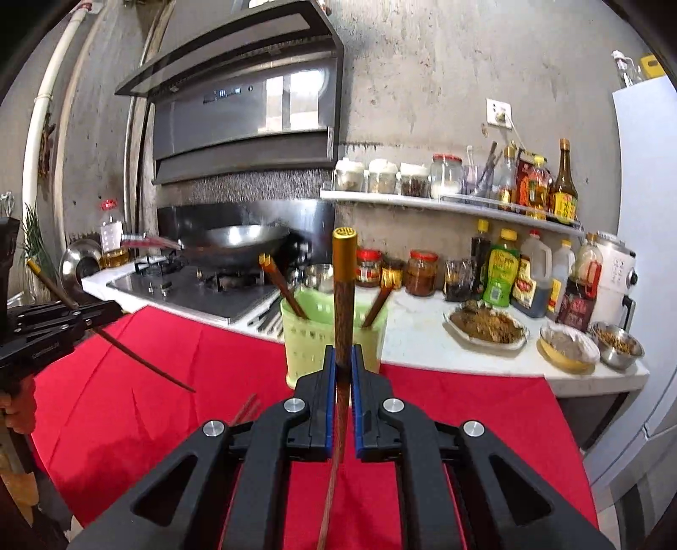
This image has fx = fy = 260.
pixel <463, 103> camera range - 59.4 cm
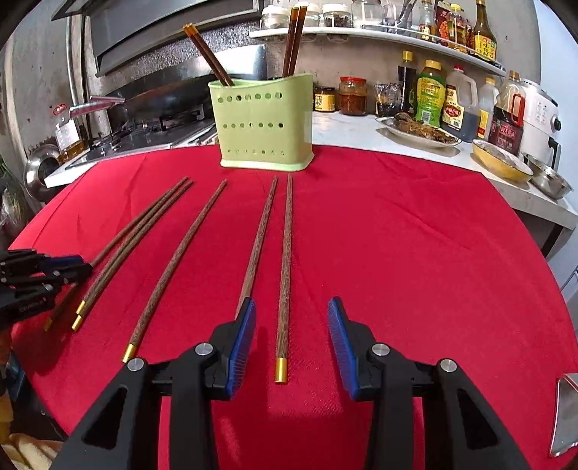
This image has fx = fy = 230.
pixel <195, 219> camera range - 24.5 cm
